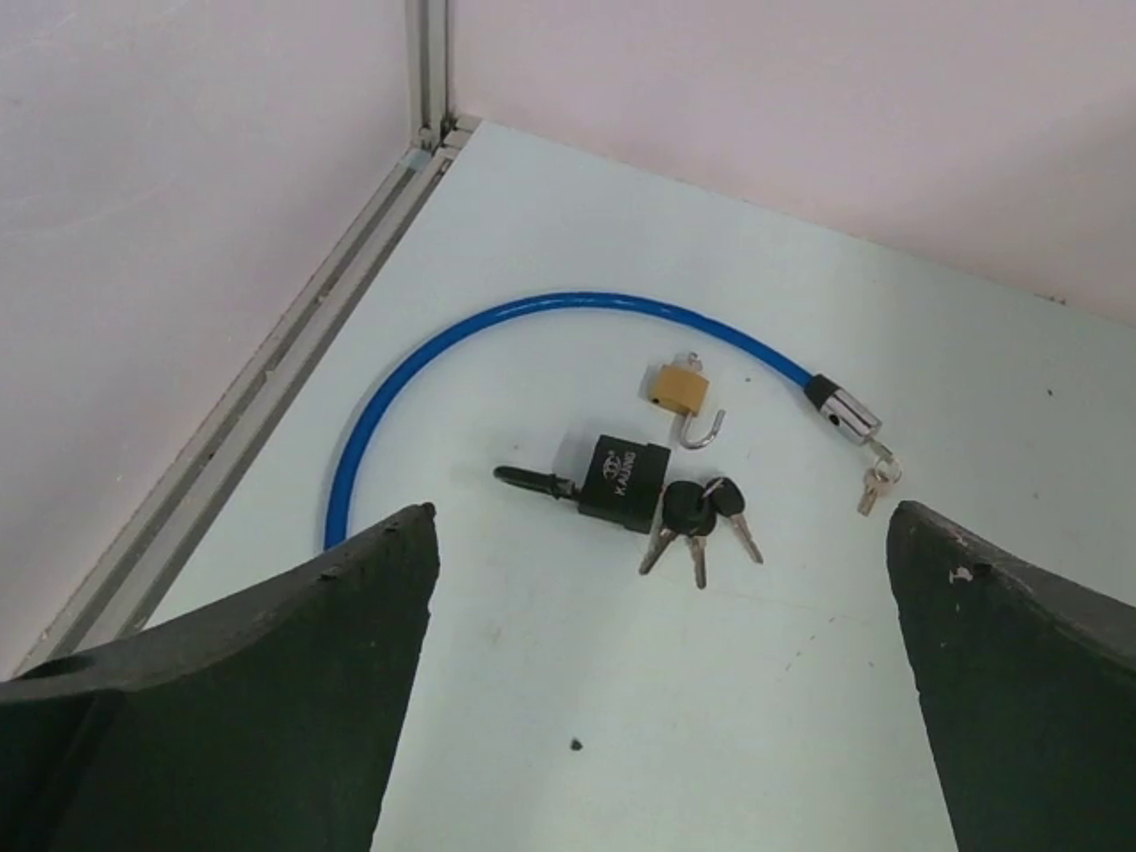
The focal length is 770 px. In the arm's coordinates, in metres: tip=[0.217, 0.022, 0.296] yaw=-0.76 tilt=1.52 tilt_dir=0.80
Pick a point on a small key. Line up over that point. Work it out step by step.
Small key: pixel (875, 480)
Going straight down, the gripper lands at: (547, 816)
Error right in the image ~ 0.214 m
Error up in the image ~ 0.227 m
Image right, in the arm's axes = (cos(yaw), sin(yaw)) = (cos(-0.76), sin(-0.76)) = (0.725, -0.689)
Image up, in the arm's axes = (-sin(yaw), cos(yaw)) = (0.689, 0.725)
Move = error right * image right + error up * image up = 0.214 * (0.725, -0.689) + 0.227 * (0.689, 0.725) = (0.312, 0.017) m
New position = tip + move = (0.217, 0.022) + (0.312, 0.017) = (0.529, 0.039) m
Length of the move = sqrt(0.312**2 + 0.017**2) = 0.312 m
Lined up already (within 0.02 m)? 0.312 >= 0.02, so no
